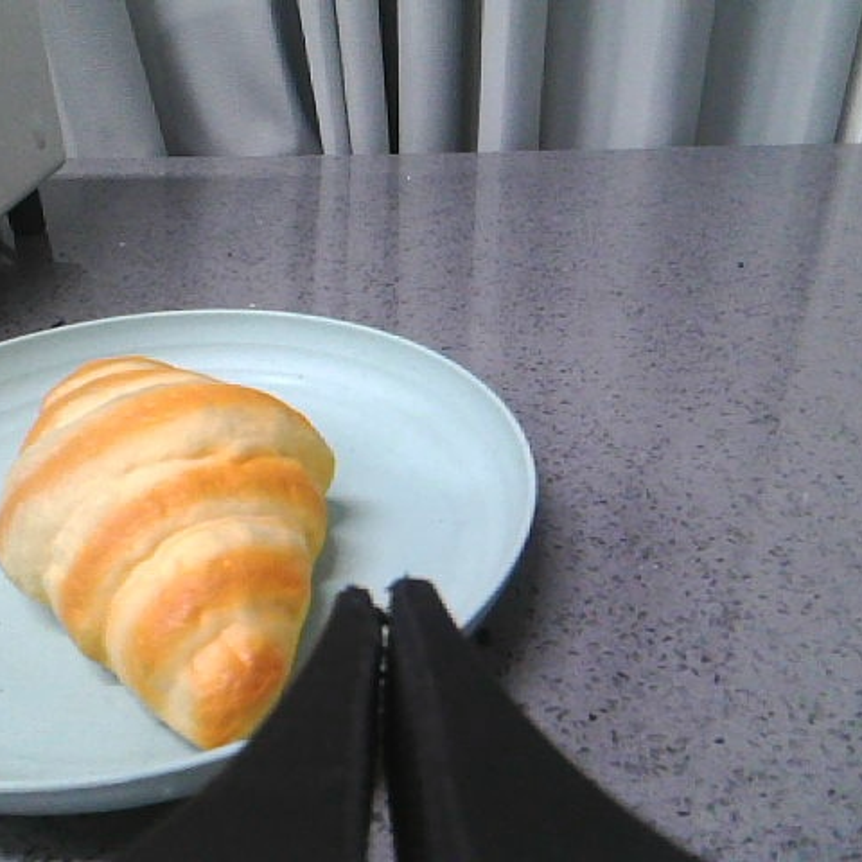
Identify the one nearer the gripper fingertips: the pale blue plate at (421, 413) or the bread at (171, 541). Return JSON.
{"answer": "bread"}
